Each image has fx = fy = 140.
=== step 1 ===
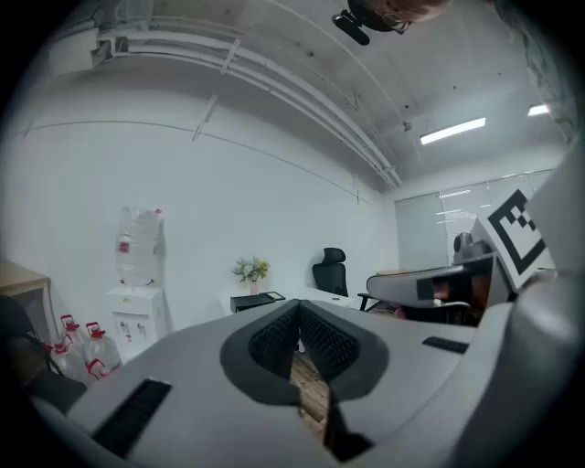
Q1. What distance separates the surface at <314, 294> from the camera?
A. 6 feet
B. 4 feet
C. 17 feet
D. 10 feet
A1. B. 4 feet

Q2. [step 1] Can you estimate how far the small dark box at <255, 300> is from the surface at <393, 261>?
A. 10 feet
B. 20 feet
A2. A. 10 feet

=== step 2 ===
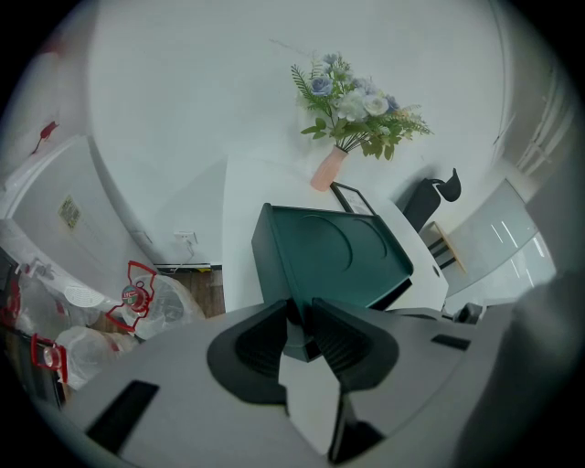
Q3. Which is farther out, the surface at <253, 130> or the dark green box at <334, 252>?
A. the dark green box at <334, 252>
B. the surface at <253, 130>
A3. B. the surface at <253, 130>

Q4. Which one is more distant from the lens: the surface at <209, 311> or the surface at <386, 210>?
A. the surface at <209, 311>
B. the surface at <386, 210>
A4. A. the surface at <209, 311>

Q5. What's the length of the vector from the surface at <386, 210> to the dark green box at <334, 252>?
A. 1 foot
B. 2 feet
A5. B. 2 feet

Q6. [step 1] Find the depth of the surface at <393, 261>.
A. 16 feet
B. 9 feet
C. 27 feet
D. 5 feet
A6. B. 9 feet

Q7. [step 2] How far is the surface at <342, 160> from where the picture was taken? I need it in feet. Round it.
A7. 1 foot

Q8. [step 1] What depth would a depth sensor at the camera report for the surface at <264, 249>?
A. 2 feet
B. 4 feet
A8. B. 4 feet

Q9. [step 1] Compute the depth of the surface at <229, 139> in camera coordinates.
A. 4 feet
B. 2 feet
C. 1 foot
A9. A. 4 feet

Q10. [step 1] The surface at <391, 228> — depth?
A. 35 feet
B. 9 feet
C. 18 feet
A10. B. 9 feet

